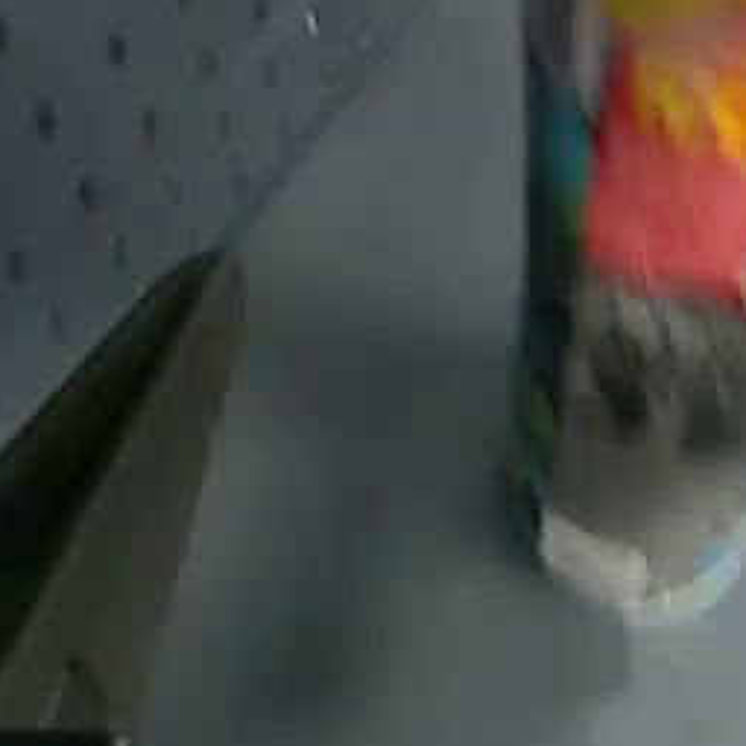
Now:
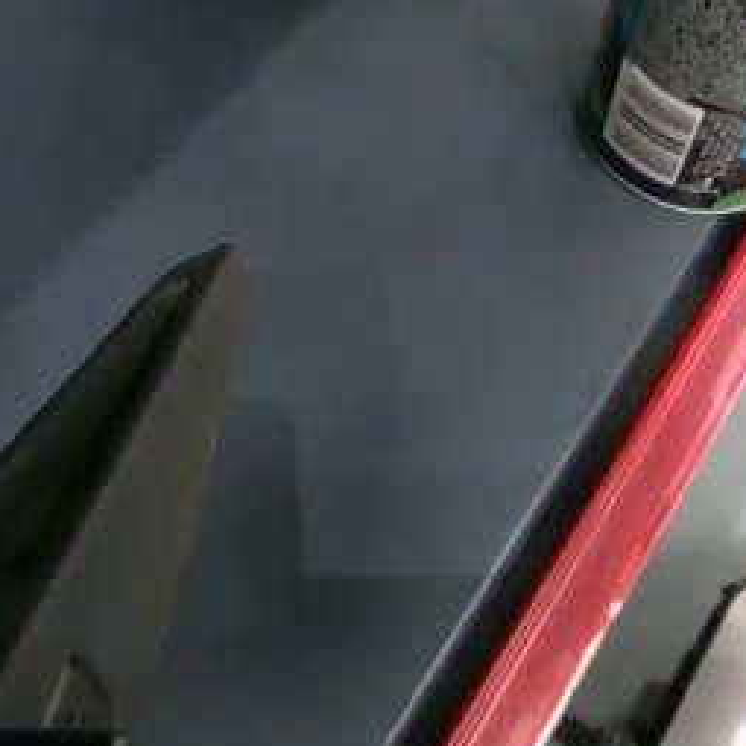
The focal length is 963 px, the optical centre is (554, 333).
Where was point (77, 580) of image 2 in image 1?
on the gripper
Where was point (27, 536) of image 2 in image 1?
on the gripper
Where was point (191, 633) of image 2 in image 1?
out of view
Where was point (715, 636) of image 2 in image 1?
out of view
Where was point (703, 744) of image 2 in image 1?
out of view
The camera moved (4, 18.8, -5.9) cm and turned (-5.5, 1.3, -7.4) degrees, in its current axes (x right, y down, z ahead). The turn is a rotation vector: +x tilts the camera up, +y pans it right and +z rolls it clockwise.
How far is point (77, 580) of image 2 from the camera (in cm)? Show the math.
Same point in image 1: it moves with the camera, so can't triangulate
Depth by eye ≈ 8.0 cm
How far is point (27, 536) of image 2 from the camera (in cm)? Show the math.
Same point in image 1: it moves with the camera, so can't triangulate
Depth by eye ≈ 8.2 cm
